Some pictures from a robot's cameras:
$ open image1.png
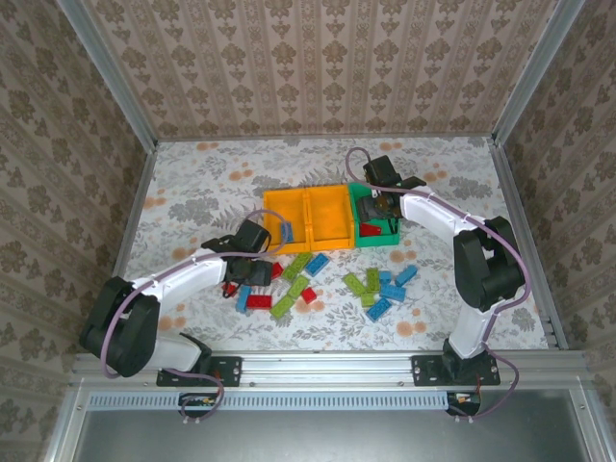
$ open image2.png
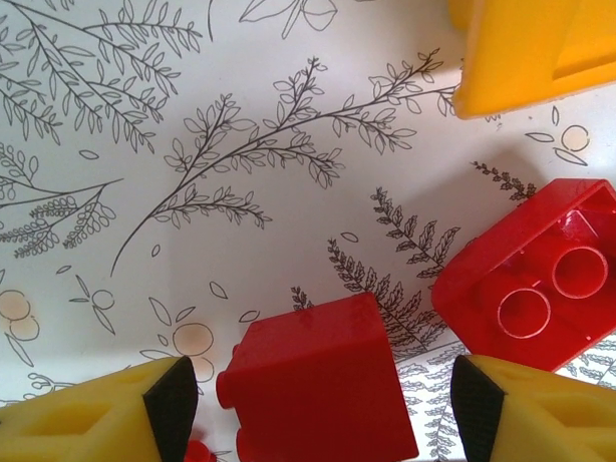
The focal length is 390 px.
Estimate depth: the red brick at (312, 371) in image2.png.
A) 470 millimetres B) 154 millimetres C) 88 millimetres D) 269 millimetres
C
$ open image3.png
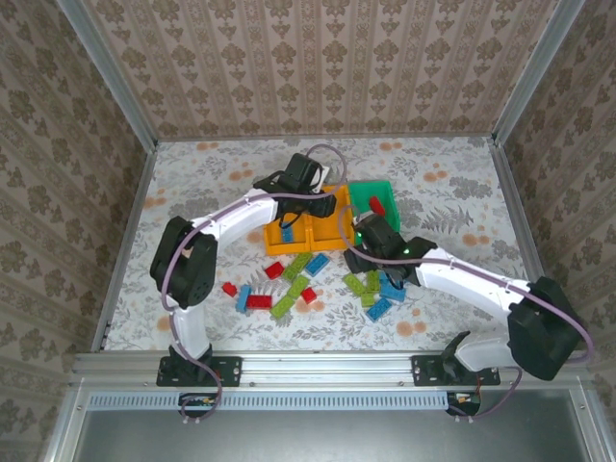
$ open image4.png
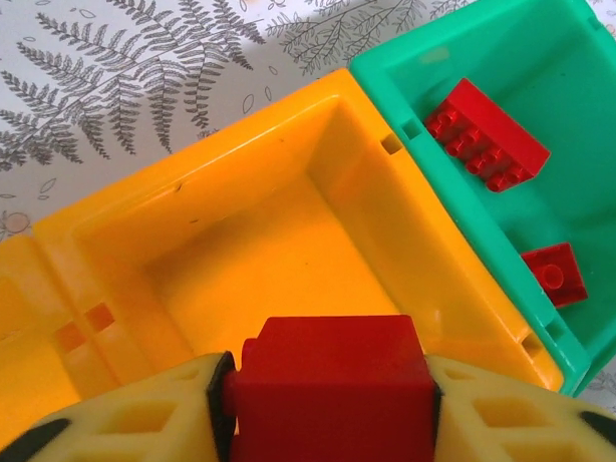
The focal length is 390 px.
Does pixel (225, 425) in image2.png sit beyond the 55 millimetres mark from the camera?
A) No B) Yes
B
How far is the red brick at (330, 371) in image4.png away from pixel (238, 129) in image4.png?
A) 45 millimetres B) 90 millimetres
B
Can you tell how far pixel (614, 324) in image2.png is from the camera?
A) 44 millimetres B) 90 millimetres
B
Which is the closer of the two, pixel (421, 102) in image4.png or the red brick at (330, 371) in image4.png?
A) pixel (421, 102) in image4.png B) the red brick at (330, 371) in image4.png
B
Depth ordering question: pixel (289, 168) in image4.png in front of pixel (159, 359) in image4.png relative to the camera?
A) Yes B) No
B
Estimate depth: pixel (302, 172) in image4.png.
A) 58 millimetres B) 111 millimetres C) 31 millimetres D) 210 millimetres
D
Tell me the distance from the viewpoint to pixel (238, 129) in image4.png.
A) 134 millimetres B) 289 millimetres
A
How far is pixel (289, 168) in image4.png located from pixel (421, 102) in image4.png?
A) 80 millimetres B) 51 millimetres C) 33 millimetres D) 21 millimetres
A
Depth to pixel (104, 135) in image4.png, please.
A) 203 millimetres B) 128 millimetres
A
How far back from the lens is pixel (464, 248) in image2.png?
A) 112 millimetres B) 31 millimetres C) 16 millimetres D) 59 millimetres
A
